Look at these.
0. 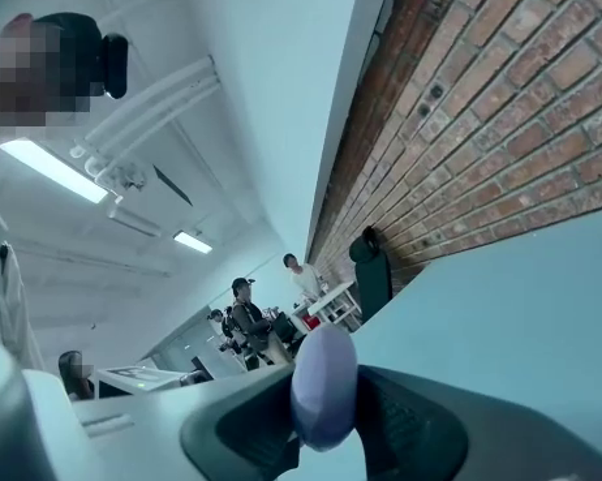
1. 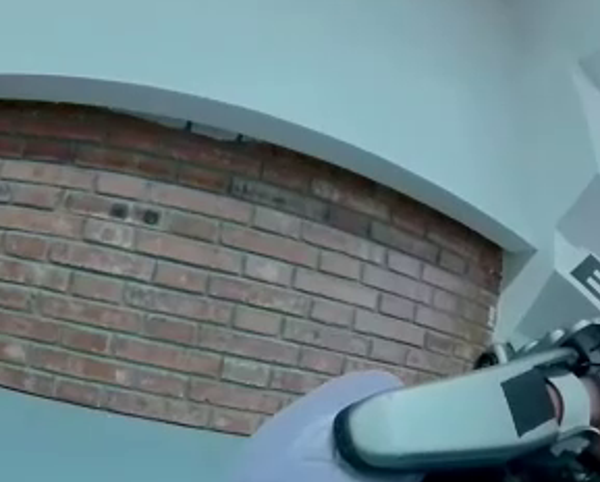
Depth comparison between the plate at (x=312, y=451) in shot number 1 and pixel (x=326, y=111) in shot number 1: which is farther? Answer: pixel (x=326, y=111) in shot number 1
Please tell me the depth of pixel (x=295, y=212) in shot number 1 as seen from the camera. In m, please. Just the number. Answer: 0.77
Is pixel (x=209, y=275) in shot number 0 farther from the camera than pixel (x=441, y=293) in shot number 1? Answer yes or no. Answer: Yes
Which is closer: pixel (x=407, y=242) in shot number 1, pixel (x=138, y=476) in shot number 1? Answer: pixel (x=138, y=476) in shot number 1
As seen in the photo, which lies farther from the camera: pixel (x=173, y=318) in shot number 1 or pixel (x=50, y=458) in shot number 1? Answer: pixel (x=173, y=318) in shot number 1
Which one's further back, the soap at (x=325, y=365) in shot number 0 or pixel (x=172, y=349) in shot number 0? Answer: pixel (x=172, y=349) in shot number 0
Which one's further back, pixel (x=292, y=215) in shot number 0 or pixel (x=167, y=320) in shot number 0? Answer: pixel (x=167, y=320) in shot number 0
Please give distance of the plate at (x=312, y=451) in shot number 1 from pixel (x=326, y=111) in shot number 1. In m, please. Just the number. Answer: 0.71
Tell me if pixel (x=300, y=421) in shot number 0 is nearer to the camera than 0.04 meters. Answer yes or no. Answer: No
